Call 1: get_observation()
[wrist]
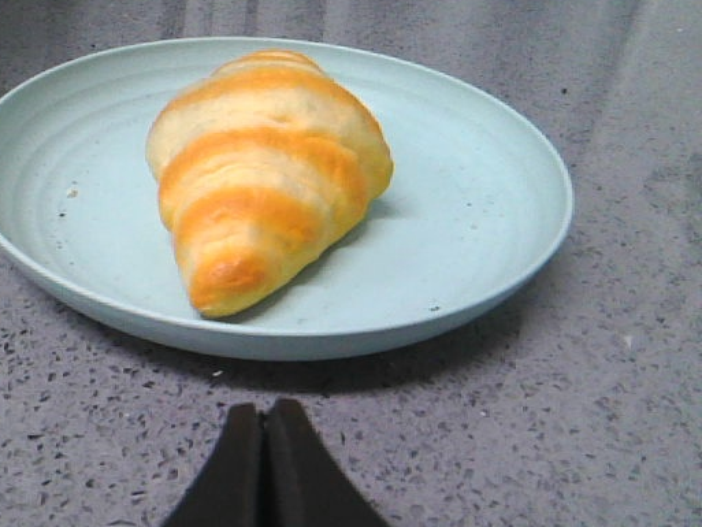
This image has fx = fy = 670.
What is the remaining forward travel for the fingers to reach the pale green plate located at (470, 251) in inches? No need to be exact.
5 in
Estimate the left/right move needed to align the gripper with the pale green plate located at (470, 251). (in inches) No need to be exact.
3 in right
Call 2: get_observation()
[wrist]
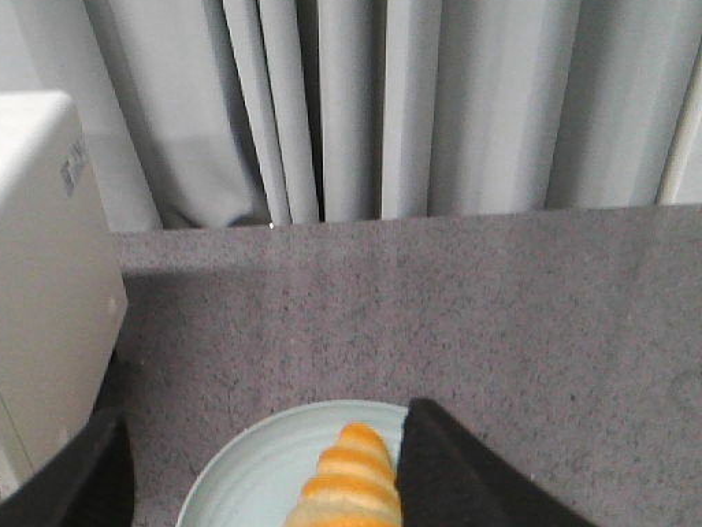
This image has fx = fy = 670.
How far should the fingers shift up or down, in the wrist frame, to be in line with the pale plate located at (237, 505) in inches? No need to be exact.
8 in down
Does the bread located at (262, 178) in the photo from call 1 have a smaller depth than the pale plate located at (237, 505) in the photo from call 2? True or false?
true
